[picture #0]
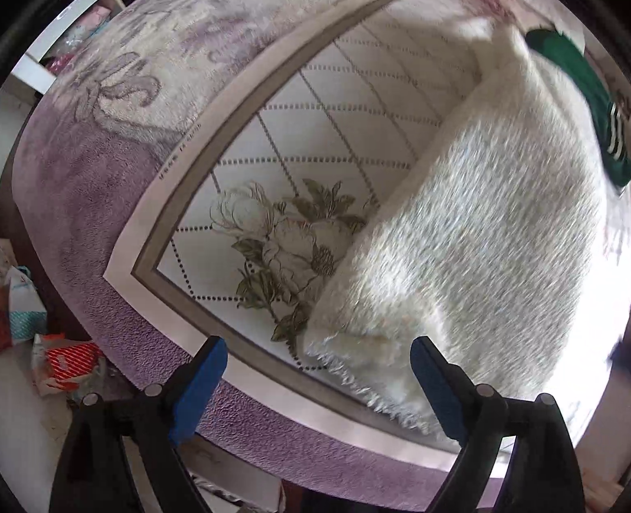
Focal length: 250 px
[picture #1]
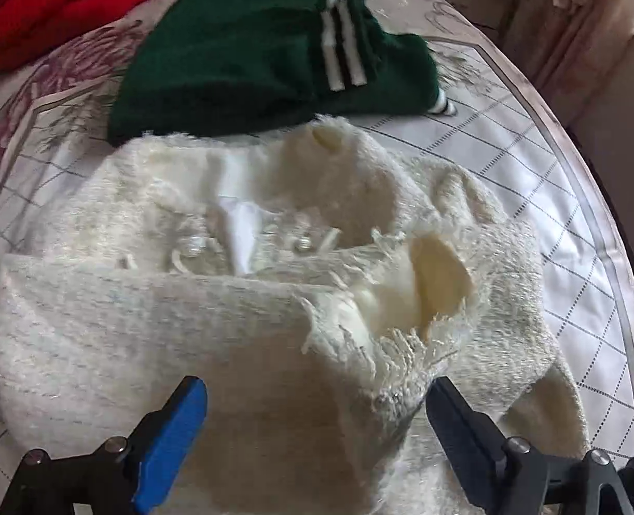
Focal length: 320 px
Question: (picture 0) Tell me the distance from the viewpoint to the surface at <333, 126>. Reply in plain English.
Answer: The depth of the surface at <333, 126> is 151 millimeters.

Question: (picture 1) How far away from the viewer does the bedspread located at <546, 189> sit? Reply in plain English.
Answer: The distance from the camera to the bedspread located at <546, 189> is 273 millimeters.

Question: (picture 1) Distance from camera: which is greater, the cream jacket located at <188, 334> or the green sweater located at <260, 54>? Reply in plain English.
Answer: Of the cream jacket located at <188, 334> and the green sweater located at <260, 54>, the one farther from the camera is the green sweater.

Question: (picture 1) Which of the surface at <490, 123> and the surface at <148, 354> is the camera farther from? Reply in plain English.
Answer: Between the surface at <490, 123> and the surface at <148, 354>, the one lying at greater depth is the surface at <490, 123>.

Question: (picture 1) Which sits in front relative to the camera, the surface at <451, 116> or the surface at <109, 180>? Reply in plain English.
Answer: Of the surface at <451, 116> and the surface at <109, 180>, the one in front from the camera's view is the surface at <109, 180>.

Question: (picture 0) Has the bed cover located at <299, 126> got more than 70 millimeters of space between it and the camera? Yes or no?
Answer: yes

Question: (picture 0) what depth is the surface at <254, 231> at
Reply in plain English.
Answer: Seen from the camera, the surface at <254, 231> lies at a depth of 145 millimeters.

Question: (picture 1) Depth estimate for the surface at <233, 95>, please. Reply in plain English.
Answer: Seen from the camera, the surface at <233, 95> lies at a depth of 262 millimeters.

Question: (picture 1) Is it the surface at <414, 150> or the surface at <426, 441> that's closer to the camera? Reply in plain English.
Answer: Between the surface at <414, 150> and the surface at <426, 441>, the one more in the foreground is the surface at <426, 441>.

